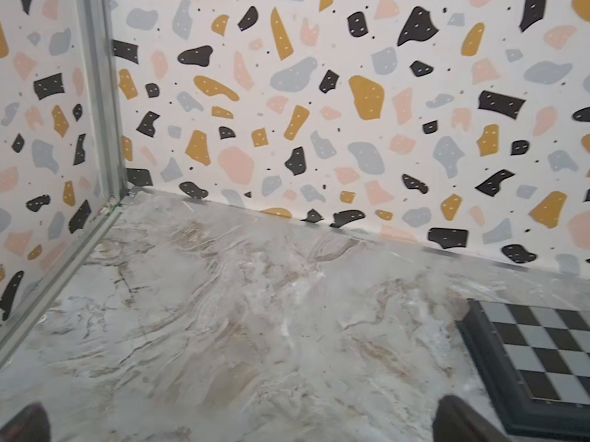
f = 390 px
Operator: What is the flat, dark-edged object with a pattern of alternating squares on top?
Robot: It looks like a checkered board, such as a chessboard.
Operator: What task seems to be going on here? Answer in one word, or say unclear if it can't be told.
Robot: Unclear
Operator: distance camera the point at (443, 88)
Give it in mm.
Robot: From where the picture was taken, the point at (443, 88) is about 508 mm away.
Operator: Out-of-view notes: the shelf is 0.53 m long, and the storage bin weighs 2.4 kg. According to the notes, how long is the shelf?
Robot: 0.53 m
Operator: From this vantage point, how far off is the point at (342, 302)? Give it in mm.
Robot: The camera sees the point at (342, 302) at a depth of 486 mm.
Operator: please estimate depth for the bare table seen at (233, 319)
Give it in mm.
Robot: The bare table seen at (233, 319) has a depth from the camera of 435 mm.
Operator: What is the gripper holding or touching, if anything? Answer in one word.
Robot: Nothing
